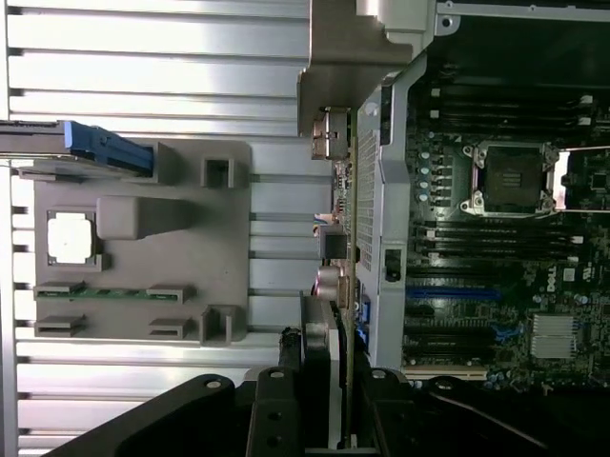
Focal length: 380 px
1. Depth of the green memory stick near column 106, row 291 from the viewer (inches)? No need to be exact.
Its depth is about 15in.
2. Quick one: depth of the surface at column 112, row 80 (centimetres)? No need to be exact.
38cm.
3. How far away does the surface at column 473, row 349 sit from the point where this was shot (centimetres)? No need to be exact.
I'd say 38cm.
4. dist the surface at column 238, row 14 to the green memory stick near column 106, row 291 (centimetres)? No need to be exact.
Around 31cm.
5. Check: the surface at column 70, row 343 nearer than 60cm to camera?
Yes
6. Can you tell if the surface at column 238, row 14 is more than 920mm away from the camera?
No
